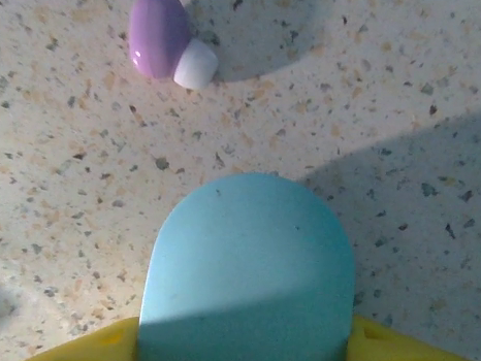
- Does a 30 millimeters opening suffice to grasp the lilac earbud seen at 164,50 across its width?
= Yes
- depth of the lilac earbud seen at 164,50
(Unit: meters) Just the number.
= 0.097
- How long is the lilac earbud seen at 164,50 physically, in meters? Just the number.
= 0.025
